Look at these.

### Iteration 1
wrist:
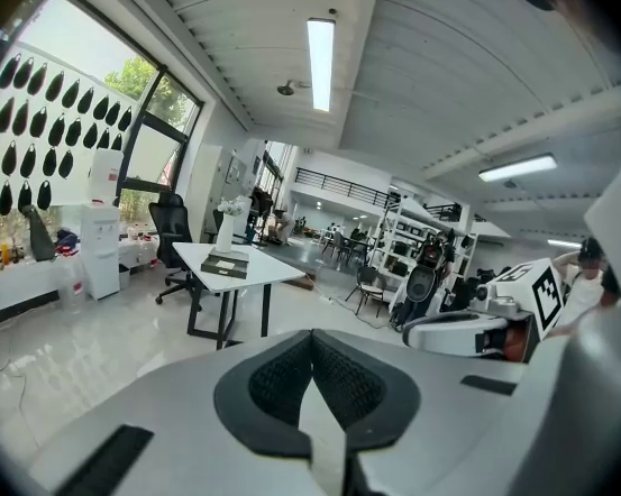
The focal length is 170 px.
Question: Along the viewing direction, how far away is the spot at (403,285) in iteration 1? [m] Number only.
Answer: 2.42

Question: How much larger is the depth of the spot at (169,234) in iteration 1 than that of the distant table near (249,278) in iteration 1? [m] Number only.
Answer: 0.38


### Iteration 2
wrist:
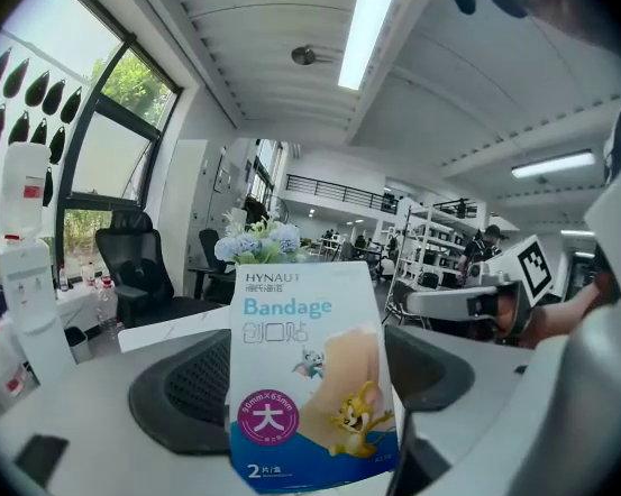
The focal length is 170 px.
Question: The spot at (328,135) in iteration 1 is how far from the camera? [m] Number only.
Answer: 3.02

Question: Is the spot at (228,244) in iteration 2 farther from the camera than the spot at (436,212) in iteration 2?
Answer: No

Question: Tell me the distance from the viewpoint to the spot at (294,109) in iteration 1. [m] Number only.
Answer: 2.41

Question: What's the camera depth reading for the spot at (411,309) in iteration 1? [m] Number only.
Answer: 2.18

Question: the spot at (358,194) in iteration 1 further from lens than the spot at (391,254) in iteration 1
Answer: Yes

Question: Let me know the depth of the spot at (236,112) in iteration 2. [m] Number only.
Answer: 2.21

